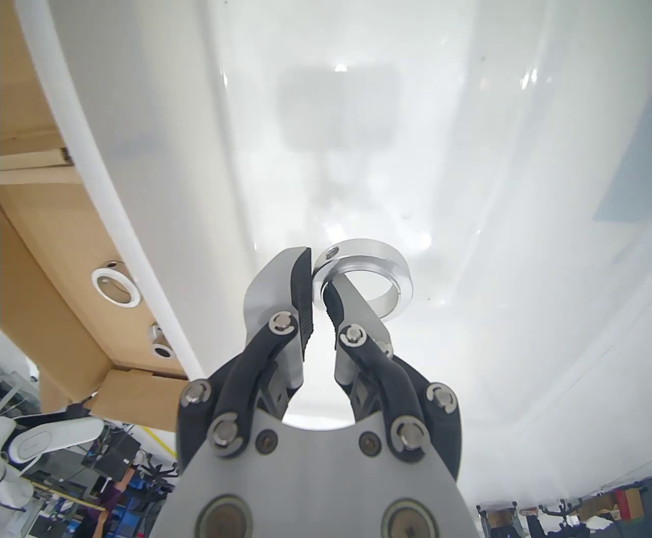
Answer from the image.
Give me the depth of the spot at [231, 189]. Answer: 172 millimeters.
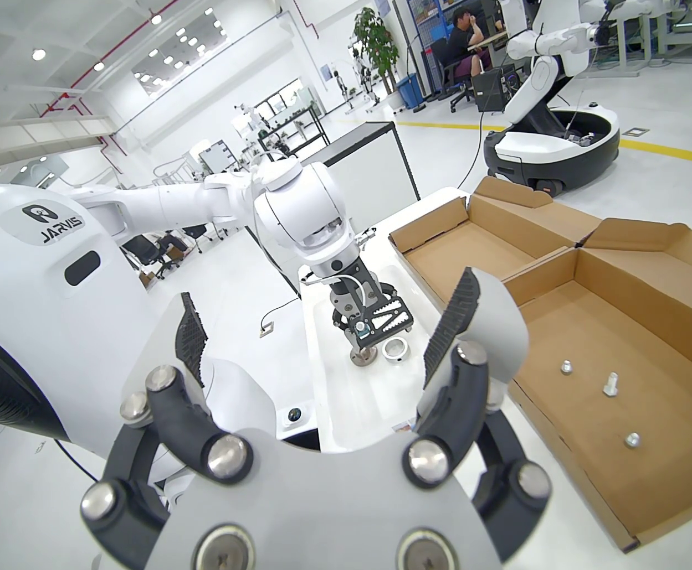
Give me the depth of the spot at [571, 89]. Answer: 2429 millimeters.
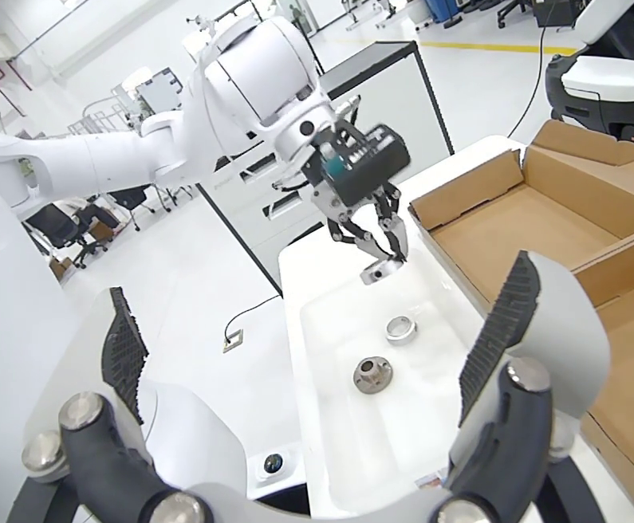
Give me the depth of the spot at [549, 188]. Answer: 619 millimeters.
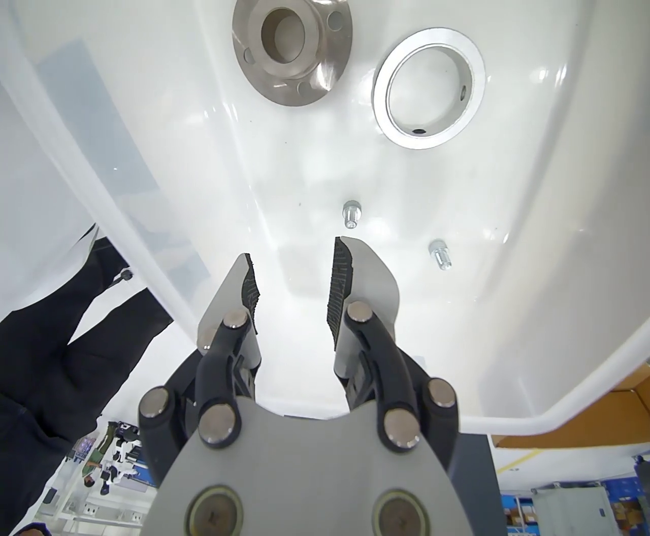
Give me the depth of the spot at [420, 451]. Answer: 55 millimeters.
